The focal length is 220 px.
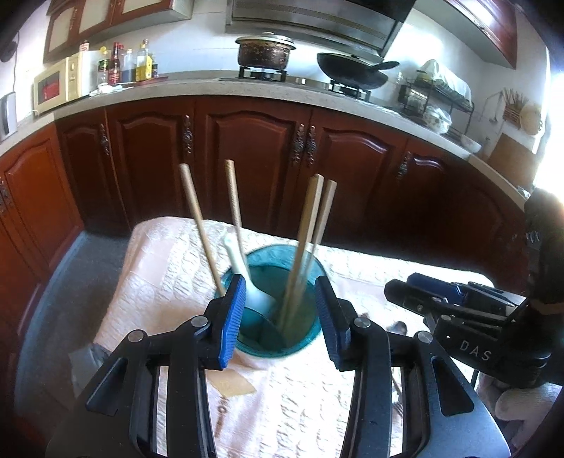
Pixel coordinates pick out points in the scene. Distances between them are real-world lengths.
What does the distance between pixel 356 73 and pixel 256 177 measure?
59.3 centimetres

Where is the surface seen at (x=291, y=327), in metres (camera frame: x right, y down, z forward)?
(0.015, 0.115, 0.240)

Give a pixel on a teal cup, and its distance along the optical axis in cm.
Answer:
(303, 338), 19.4 cm

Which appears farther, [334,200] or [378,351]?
[334,200]

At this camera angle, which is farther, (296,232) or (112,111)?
(296,232)

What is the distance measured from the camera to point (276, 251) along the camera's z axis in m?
0.248

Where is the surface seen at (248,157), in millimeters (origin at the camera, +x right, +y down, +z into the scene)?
(-110, -263, 747)

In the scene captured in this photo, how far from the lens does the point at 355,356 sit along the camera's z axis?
2.62 inches

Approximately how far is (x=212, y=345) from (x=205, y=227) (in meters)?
0.323

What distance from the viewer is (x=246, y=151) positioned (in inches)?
28.75

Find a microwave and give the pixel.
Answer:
[56,88]

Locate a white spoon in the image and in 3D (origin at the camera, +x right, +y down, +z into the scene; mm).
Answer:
(259, 299), at (-22, 79, 242)

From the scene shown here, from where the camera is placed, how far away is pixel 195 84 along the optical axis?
54.0 cm

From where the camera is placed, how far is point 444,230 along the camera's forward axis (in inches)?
34.21

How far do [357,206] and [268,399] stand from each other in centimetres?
81.9

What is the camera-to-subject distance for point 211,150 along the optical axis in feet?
2.354

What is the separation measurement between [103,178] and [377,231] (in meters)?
1.327

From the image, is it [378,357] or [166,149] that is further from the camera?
[166,149]

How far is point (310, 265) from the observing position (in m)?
0.233

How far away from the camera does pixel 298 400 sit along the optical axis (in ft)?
0.727
